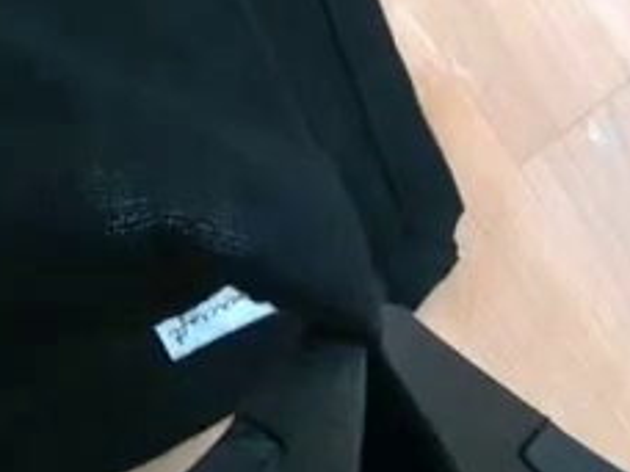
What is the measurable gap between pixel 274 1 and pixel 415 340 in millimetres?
117

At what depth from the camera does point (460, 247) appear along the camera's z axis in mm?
201

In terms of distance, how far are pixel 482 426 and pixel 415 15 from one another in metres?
0.15

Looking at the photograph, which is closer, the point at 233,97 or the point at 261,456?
the point at 261,456

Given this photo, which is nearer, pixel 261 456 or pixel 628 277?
pixel 261 456

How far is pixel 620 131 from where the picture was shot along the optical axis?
0.23 m

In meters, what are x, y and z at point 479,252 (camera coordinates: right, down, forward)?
(0.037, 0.004, 0.203)

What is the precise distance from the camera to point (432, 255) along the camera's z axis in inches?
7.58

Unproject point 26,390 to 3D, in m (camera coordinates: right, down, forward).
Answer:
(-0.051, 0.027, 0.157)

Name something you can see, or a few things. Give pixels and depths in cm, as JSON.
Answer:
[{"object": "small white label", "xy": [216, 327], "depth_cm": 16.9}]

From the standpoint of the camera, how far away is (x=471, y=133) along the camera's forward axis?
20.8 centimetres

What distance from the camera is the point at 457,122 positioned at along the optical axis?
0.680ft

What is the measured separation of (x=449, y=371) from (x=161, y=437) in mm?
92

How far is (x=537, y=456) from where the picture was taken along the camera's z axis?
0.226 feet

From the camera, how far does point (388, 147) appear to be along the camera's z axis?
19.3 centimetres

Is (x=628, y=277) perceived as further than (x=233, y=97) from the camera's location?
Yes

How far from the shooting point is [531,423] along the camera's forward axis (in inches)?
2.95
